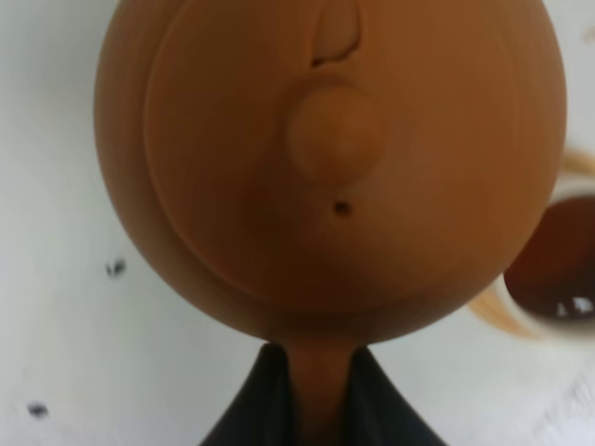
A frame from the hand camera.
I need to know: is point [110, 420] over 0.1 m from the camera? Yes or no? Yes
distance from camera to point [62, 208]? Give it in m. Maybe 0.242 m.
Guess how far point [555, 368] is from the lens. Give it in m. Roughly 0.209 m.
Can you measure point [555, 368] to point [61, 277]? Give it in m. Approximately 0.199 m.
